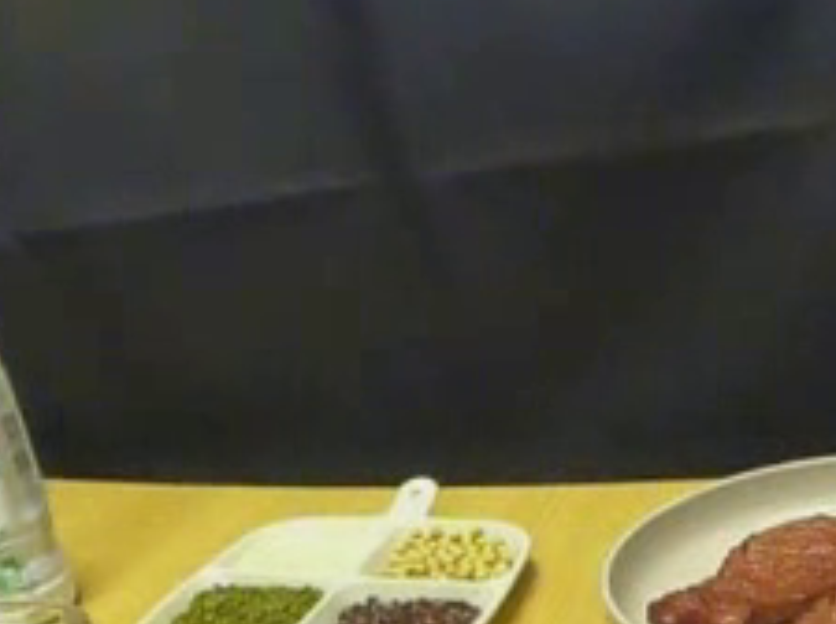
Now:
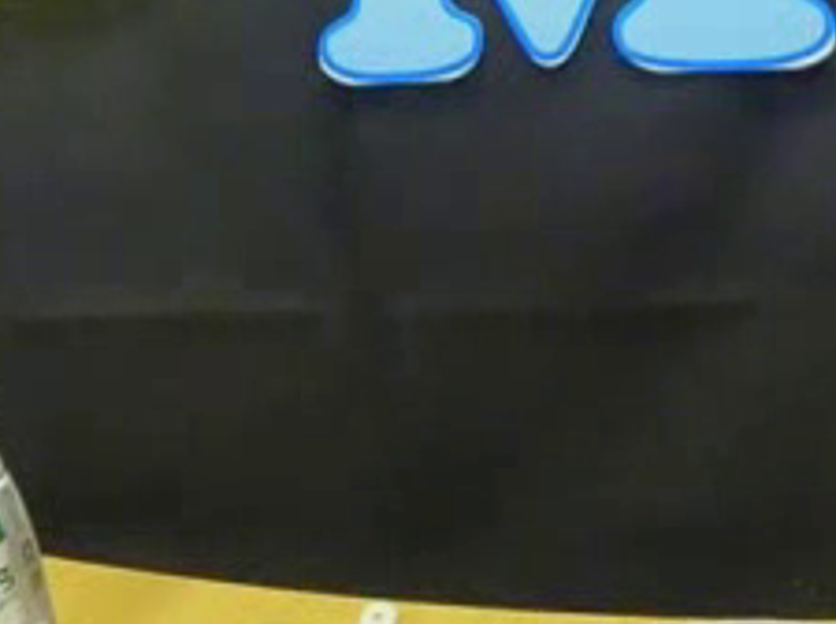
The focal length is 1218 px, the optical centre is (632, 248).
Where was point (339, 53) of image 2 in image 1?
out of view
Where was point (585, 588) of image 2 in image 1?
[664, 456]
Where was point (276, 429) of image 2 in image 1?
[318, 322]
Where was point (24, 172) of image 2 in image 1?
[37, 79]
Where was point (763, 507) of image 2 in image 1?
out of view
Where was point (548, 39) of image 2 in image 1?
out of view
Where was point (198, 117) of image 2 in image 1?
out of view
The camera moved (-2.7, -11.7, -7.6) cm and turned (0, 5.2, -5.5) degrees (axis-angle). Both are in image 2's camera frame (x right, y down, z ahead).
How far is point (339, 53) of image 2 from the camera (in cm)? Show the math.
Match in image 1: out of view, so can't triangulate
Estimated depth ≈ 80.4 cm
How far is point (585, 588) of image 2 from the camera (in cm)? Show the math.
Match in image 1: (664, 456)
Lens distortion: too large to triangulate
Estimated depth ≈ 85.6 cm
